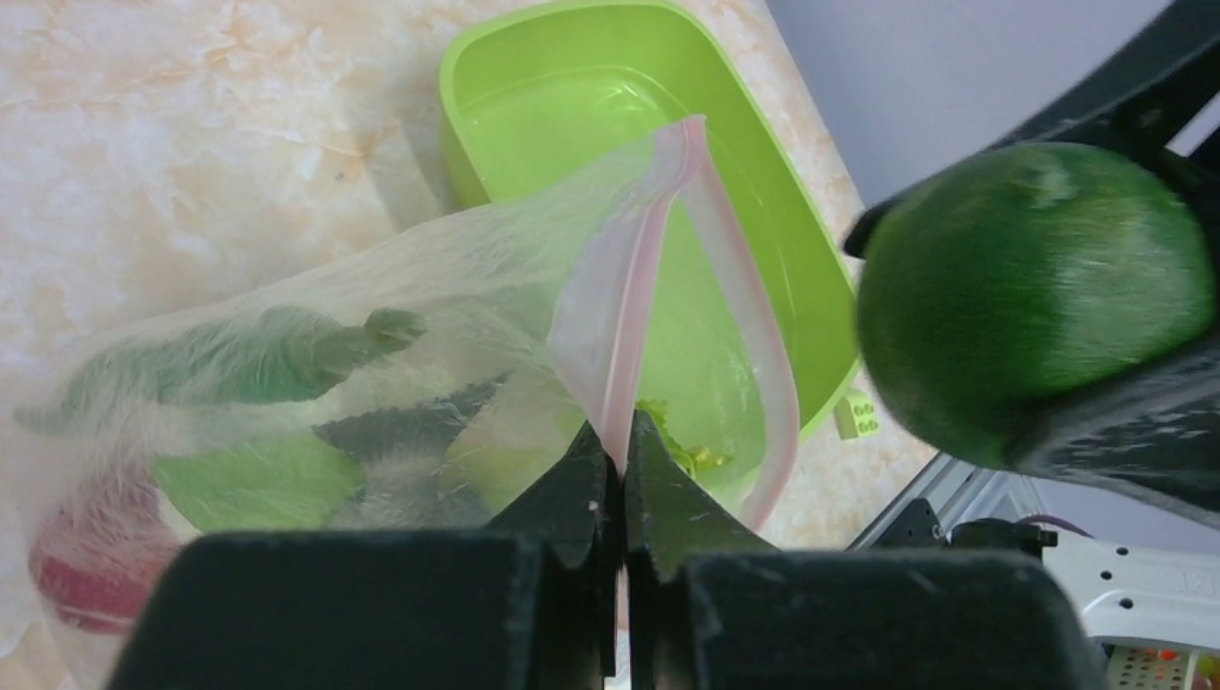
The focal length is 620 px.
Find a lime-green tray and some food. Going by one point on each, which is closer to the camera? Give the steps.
Lime-green tray: pixel (577, 72), depth ≈ 52.2 cm
Food: pixel (1039, 281), depth ≈ 10.6 cm
Depths: 10.6 < 52.2
Closer: food
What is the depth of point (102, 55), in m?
0.350
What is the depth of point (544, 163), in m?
0.495
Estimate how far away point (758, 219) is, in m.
0.565
